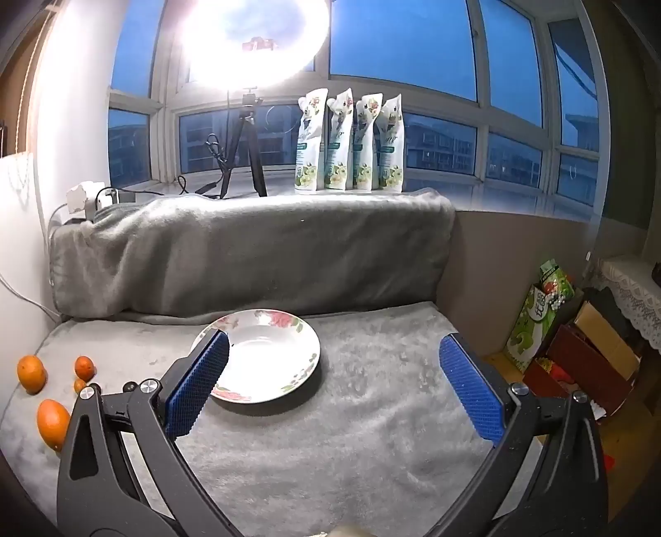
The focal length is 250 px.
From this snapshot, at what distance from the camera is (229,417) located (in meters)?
0.235

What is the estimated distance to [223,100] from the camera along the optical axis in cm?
85.2

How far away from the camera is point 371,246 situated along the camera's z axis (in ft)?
1.313

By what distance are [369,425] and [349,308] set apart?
0.227 meters

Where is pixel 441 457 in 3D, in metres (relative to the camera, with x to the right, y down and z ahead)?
(0.111, 0.199, 0.183)

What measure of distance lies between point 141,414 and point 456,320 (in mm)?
590

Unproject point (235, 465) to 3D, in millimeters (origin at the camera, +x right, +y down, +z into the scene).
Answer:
(-96, 203, 178)

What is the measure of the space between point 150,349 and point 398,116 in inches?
25.86

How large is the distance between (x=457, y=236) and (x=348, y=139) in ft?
0.946

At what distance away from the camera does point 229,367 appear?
0.306 m

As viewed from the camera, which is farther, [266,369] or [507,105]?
[507,105]

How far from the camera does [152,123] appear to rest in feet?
2.554

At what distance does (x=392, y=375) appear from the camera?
0.997 ft

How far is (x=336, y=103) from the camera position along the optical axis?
502 millimetres

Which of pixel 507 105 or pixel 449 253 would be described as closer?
pixel 449 253

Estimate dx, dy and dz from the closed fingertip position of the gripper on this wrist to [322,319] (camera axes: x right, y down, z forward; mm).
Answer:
(-17, 61, 292)

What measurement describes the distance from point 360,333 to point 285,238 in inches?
7.30

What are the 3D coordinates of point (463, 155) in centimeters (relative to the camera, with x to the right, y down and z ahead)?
(72.3, -57.8, 118.2)

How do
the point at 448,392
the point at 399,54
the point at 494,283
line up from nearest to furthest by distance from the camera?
the point at 448,392 → the point at 494,283 → the point at 399,54

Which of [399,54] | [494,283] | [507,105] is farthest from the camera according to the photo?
[507,105]

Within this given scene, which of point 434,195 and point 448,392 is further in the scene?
point 434,195

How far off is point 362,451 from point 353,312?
10.11 inches

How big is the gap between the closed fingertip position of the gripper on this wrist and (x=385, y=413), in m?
0.191

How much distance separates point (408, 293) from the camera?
1.456 feet

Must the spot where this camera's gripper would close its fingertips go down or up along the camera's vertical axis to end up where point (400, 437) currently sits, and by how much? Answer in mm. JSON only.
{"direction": "down", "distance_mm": 150}

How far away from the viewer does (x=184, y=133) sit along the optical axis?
0.919m

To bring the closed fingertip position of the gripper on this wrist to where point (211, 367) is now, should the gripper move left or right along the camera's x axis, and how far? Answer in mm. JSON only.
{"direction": "left", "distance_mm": 51}
